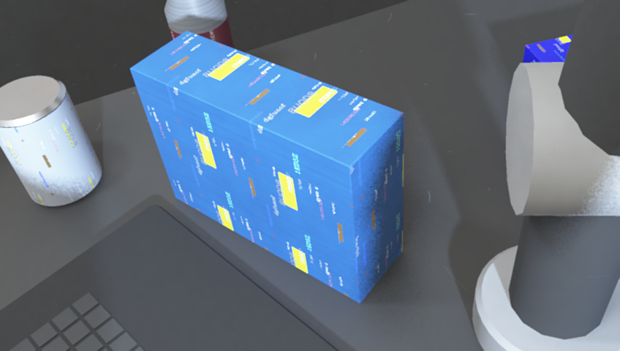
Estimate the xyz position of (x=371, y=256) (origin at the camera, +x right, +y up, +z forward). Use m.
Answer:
(0.047, -0.062, 0.484)

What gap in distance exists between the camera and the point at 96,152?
0.673 metres

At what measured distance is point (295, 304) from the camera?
1.674 ft

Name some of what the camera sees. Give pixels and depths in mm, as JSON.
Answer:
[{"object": "can", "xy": [47, 141], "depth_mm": 562}, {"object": "box", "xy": [279, 158], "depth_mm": 445}]

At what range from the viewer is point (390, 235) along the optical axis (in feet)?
1.641

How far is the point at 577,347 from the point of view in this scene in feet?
1.385

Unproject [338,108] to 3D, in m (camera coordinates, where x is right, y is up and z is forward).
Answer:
(0.020, 0.047, 0.442)

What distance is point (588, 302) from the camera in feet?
1.305

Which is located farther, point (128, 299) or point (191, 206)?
point (191, 206)

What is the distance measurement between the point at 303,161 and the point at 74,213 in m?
0.292

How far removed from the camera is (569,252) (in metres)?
0.368

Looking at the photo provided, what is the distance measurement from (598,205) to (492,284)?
0.155m

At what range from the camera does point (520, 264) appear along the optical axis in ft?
1.360

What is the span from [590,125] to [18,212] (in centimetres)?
53.2

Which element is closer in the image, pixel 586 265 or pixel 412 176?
pixel 586 265

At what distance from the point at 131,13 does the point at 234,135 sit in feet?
6.124

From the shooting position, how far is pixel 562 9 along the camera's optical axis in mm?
786

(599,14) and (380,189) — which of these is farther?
(380,189)
